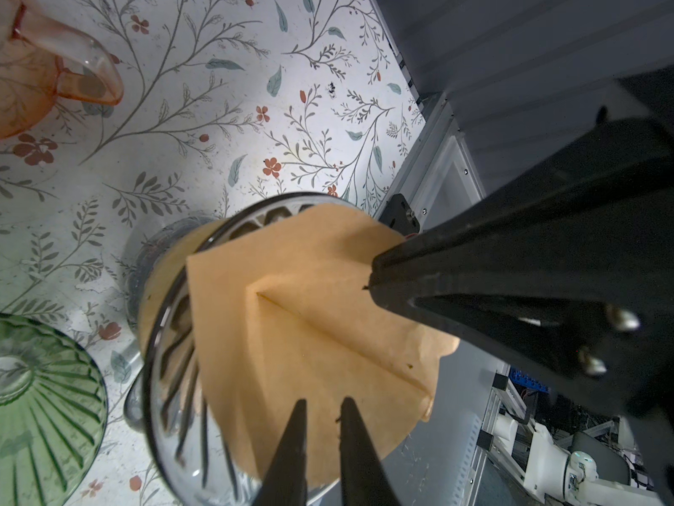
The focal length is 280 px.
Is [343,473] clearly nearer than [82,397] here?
Yes

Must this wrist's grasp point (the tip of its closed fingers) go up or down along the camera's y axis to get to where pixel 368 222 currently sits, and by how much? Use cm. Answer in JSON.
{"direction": "up", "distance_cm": 6.2}

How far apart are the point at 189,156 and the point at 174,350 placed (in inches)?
7.49

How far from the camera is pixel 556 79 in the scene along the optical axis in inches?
15.84

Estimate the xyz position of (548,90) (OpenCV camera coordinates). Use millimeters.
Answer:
(298, -215, 417)

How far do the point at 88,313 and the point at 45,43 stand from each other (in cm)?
14.5

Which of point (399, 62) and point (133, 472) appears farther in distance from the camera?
point (399, 62)

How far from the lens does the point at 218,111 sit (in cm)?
23.7

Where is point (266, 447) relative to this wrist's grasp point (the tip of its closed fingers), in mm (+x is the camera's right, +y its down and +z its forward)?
(-16, 5, -8)

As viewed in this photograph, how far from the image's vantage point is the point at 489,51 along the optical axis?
1.356 ft

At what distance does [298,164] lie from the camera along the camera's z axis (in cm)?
29.3

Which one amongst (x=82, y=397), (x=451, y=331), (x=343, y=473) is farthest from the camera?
(x=82, y=397)

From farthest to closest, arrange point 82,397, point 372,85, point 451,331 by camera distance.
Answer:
1. point 372,85
2. point 82,397
3. point 451,331

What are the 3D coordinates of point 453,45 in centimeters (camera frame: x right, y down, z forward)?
(17.0, -28.7, 42.9)

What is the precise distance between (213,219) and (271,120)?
4.24 inches

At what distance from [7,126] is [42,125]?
1.5 centimetres

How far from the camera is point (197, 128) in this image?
0.226m

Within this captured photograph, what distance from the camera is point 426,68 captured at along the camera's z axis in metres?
0.470

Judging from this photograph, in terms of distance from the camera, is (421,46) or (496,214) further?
(421,46)

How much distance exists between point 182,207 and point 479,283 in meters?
0.219

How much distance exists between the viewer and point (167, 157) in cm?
21.3

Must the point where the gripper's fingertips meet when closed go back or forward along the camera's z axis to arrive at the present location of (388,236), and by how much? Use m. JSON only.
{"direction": "forward", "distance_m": 0.024}

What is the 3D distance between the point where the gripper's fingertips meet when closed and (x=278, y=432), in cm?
1.5

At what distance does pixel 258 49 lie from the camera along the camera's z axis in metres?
0.261

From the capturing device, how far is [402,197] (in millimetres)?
399

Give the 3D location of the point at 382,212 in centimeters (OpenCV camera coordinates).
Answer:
(6.0, -5.1, 38.5)

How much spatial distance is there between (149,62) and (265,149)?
0.338 feet
